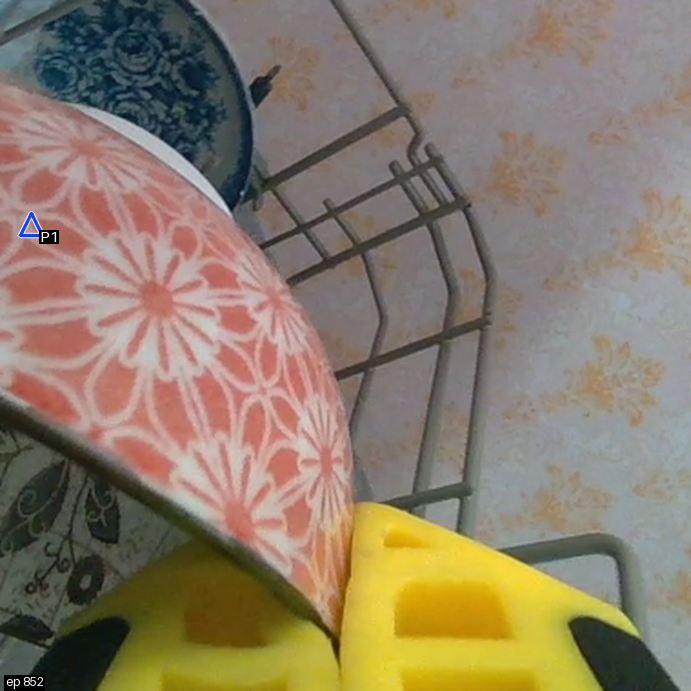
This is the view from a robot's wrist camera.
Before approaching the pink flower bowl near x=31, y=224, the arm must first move 1.0 inches left and 2.0 inches up.
